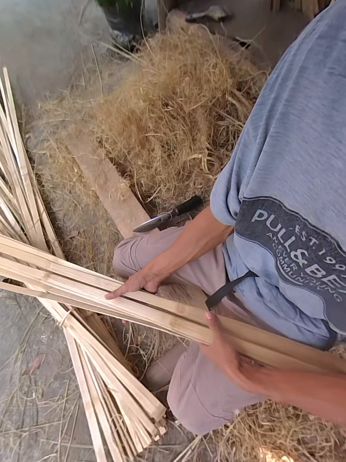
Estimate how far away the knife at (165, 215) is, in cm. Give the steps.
Edges: (136, 232), (202, 198)
Physical span parallel to the image plane ≈ 30.6 cm
Span in the image = √((202 − 136)² + (232 − 198)²) = 74 px
Focal length ≈ 200 px
Distance = focal length × physical span / span in the image = 200 × 30.6 / 74 = 82.7 cm
